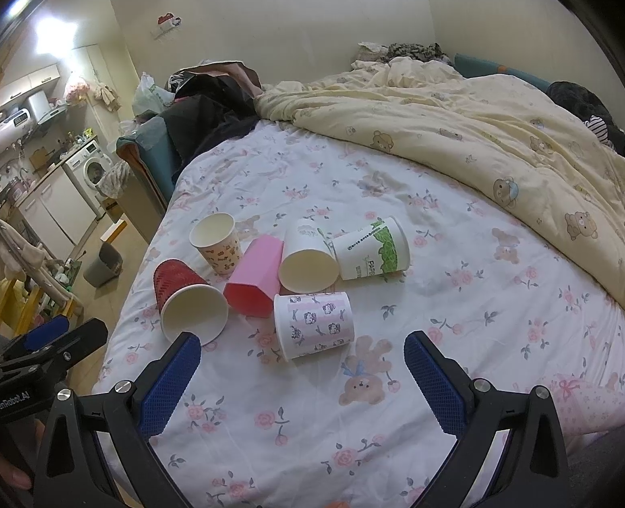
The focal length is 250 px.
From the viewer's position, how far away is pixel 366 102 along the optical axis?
547mm

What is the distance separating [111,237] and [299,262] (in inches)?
77.93

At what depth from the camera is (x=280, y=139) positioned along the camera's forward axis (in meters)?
0.668

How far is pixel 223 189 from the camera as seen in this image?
511 millimetres

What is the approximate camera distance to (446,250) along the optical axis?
304mm

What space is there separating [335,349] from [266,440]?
4.71 inches

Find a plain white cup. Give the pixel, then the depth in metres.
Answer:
(308, 257), 0.273 metres

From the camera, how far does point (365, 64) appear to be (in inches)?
39.38

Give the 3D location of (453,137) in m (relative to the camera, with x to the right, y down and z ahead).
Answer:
(0.283, -0.233, 0.399)

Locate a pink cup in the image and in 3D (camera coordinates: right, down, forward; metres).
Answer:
(256, 277), at (-0.061, 0.026, 0.266)

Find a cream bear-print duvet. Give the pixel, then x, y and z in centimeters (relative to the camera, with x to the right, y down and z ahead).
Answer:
(473, 128), at (36.8, -28.7, 42.2)

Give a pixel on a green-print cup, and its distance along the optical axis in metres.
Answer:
(371, 251), 0.269 metres

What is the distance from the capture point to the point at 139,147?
0.453 metres

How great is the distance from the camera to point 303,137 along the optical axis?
25.63 inches

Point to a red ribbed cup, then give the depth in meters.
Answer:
(183, 293), 0.236 meters

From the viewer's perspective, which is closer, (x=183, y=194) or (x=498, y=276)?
(x=498, y=276)

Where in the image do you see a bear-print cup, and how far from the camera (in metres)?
(218, 245), 0.305 metres

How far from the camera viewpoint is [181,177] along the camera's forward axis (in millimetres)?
578

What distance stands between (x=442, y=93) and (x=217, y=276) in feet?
2.859

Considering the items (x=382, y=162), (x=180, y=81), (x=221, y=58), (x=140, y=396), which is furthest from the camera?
(x=221, y=58)

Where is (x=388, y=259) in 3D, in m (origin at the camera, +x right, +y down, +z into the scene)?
(0.084, 0.005, 0.269)

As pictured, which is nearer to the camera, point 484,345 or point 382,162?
point 484,345

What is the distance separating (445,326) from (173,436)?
32.3 centimetres
